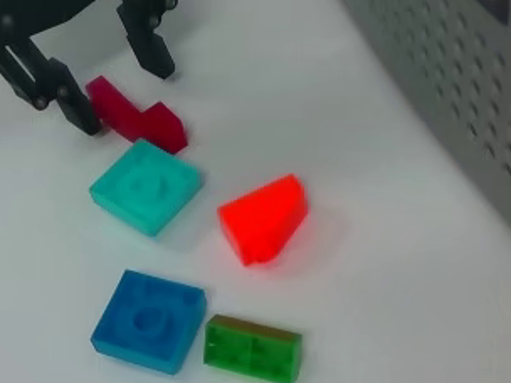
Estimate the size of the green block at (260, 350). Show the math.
Real span ~ 3.3 cm
Edge pixels: (206, 337), (300, 361)
Span in the image = sqrt((300 - 206)**2 + (361 - 337)**2) = 97 px
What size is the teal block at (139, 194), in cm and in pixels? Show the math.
Real span ~ 3.3 cm
Edge pixels: (118, 216), (176, 158)
Span in the image = sqrt((176 - 118)**2 + (216 - 158)**2) = 82 px
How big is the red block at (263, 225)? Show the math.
Real span ~ 3.2 cm
Edge pixels: (230, 241), (306, 205)
Span in the image = sqrt((306 - 230)**2 + (241 - 205)**2) = 84 px
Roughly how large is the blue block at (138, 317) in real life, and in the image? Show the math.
Real span ~ 3.4 cm
Edge pixels: (106, 307), (196, 335)
Span in the image = sqrt((196 - 106)**2 + (335 - 307)**2) = 94 px
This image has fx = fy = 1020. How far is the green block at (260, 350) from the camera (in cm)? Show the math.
Distance = focal length * real span / span in the image = 1020 * 3.3 / 97 = 34.7 cm
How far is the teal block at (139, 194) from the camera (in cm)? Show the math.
Distance = focal length * real span / span in the image = 1020 * 3.3 / 82 = 41.0 cm
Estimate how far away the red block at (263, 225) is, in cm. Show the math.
Distance = focal length * real span / span in the image = 1020 * 3.2 / 84 = 38.9 cm
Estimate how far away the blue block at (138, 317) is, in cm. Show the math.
Distance = focal length * real span / span in the image = 1020 * 3.4 / 94 = 36.9 cm
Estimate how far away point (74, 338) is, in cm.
37.3
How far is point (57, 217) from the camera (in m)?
0.41
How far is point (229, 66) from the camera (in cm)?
43.9
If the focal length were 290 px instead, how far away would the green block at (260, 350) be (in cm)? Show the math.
Distance = focal length * real span / span in the image = 290 * 3.3 / 97 = 9.9 cm
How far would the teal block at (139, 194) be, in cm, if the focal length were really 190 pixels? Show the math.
Distance = focal length * real span / span in the image = 190 * 3.3 / 82 = 7.6 cm
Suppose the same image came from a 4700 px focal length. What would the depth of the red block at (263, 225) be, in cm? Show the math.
Distance = focal length * real span / span in the image = 4700 * 3.2 / 84 = 179.0 cm
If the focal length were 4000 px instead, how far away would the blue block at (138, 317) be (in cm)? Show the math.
Distance = focal length * real span / span in the image = 4000 * 3.4 / 94 = 144.7 cm
